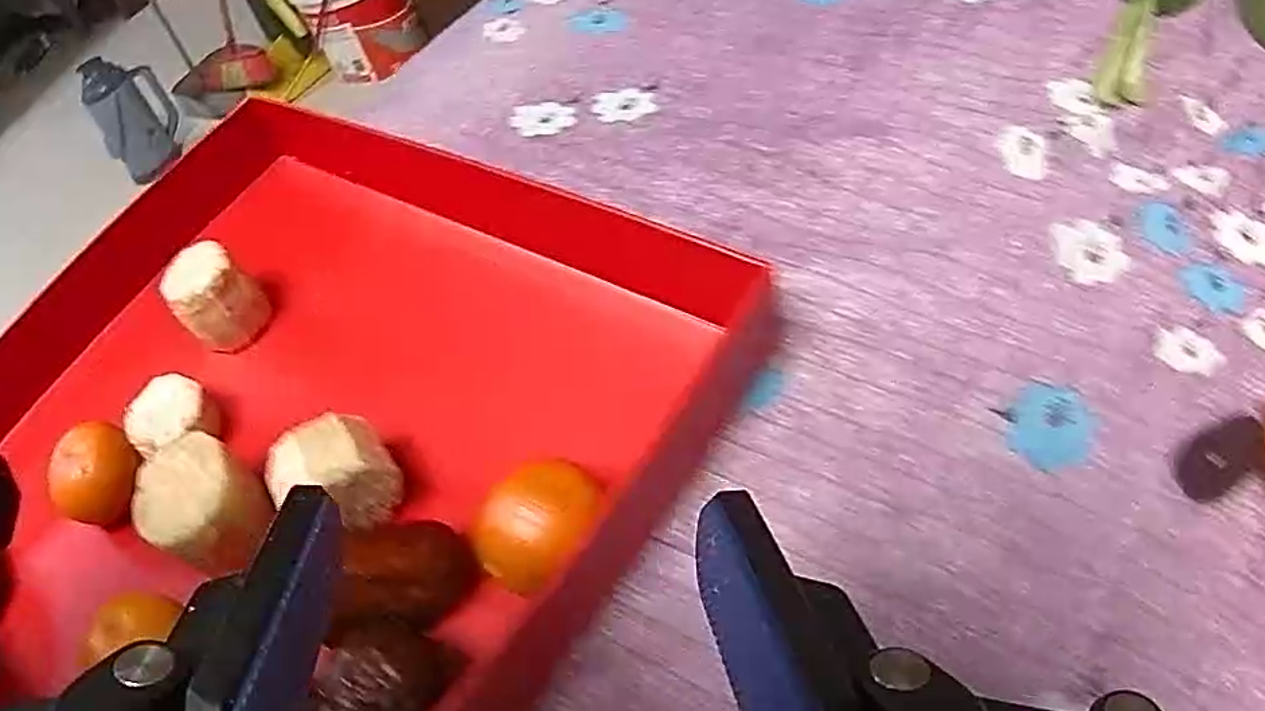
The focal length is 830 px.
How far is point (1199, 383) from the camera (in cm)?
16.7
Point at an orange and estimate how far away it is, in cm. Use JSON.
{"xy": [538, 514], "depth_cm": 17.9}
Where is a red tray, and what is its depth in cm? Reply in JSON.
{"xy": [500, 319], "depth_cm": 25.8}
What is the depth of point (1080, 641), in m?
0.142
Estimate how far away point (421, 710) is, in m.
0.161
